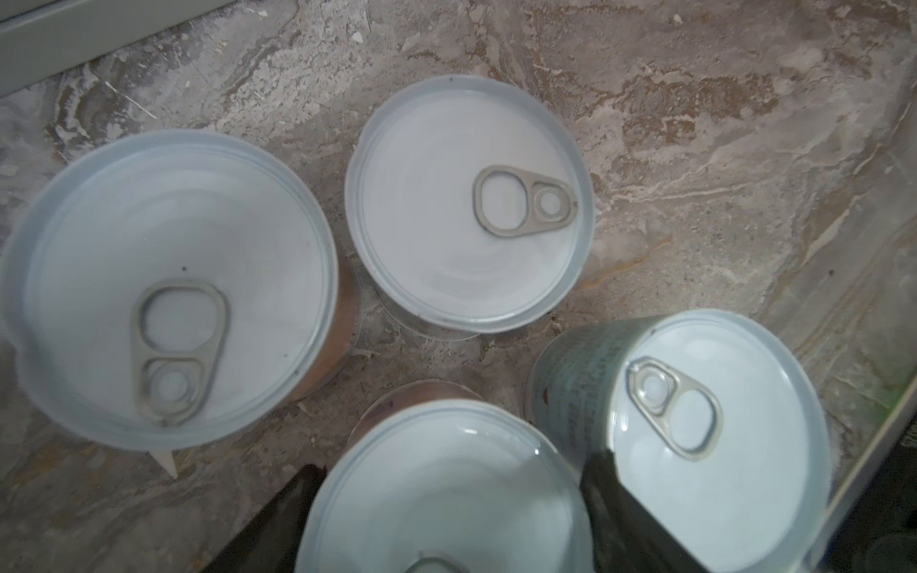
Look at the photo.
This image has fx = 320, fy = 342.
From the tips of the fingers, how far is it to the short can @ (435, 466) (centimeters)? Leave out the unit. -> 1.6
